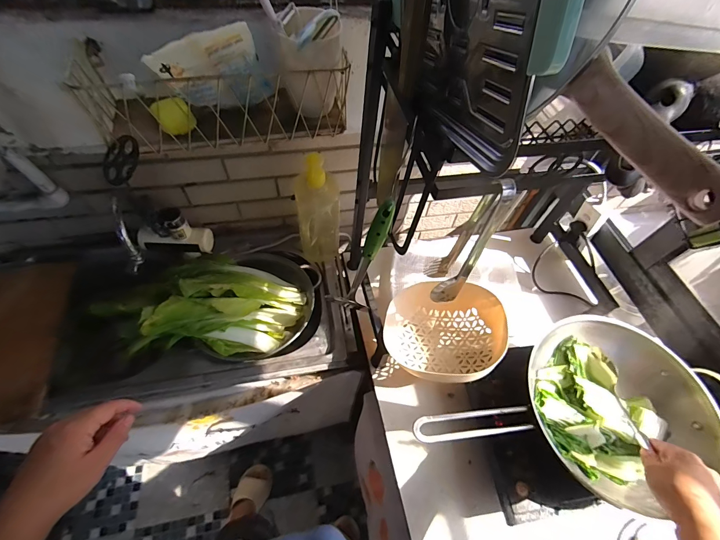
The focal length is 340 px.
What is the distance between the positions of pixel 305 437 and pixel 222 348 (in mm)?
742

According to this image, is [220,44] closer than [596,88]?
No

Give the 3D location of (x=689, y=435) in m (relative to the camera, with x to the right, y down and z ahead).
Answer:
(0.543, 0.273, 0.552)

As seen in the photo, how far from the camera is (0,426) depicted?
0.63 meters

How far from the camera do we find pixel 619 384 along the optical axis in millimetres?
639

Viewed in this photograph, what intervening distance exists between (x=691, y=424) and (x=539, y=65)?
0.69 m

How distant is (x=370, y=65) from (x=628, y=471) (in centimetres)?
74.0

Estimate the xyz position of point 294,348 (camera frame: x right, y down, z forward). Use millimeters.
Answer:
(-143, 172, 735)

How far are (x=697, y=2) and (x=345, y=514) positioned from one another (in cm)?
144.2

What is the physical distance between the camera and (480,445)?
0.62 metres

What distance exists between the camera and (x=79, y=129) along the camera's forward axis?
1.939 ft

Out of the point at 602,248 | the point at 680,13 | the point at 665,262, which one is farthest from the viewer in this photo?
the point at 602,248

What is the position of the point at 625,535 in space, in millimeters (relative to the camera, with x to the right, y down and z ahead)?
(450, 450, 569)

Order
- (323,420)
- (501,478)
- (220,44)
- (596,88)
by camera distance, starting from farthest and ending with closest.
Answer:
(323,420) → (501,478) → (220,44) → (596,88)

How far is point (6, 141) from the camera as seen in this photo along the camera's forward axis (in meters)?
0.52

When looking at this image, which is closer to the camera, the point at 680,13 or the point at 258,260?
the point at 680,13

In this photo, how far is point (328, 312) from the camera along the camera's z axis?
76.5 cm

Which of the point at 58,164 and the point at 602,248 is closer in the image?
the point at 58,164

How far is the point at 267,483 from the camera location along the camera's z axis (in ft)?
3.90

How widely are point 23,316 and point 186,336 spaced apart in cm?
40.4

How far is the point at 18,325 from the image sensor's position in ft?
2.46

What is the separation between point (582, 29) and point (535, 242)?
0.73 m

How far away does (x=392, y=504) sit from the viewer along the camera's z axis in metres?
0.60
